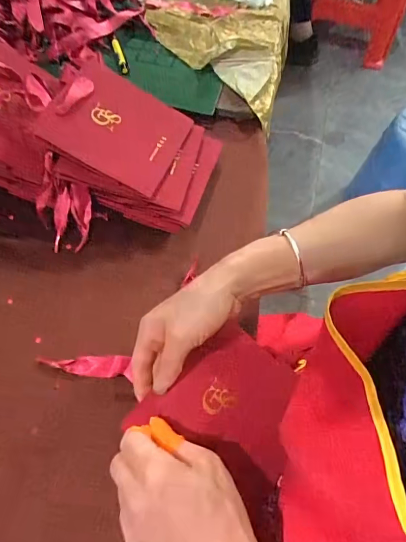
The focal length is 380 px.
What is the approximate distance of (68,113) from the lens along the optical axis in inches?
15.92

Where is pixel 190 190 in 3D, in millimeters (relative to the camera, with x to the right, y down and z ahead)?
(-14, -95, 444)

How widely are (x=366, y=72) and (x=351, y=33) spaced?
157 mm

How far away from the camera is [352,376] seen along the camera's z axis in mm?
221

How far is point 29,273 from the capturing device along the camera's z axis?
1.305ft

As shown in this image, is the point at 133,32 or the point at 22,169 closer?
the point at 22,169

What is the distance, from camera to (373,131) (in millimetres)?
1368

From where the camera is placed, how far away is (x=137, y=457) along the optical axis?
25.8cm

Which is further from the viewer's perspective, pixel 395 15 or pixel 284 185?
pixel 395 15

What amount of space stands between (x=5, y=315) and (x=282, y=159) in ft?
3.384

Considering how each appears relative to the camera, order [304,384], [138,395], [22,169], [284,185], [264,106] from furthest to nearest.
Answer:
1. [284,185]
2. [264,106]
3. [22,169]
4. [138,395]
5. [304,384]

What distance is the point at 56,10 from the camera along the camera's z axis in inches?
22.64

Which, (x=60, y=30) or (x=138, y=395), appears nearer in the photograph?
(x=138, y=395)

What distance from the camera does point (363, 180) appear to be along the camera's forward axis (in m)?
1.091

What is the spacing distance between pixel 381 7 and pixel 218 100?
141.1 cm

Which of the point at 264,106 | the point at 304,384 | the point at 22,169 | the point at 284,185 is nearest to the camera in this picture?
the point at 304,384

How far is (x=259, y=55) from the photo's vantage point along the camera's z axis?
23.41 inches

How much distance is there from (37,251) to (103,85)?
20.9 cm

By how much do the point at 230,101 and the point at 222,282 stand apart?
1.212 feet

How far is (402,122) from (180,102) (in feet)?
2.059

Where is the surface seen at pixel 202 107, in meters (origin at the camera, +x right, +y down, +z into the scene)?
(0.000, -0.251, 0.583)

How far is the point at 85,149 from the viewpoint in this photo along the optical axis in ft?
1.313

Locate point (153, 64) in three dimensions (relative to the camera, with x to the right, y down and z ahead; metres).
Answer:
(-0.076, -0.319, 0.587)
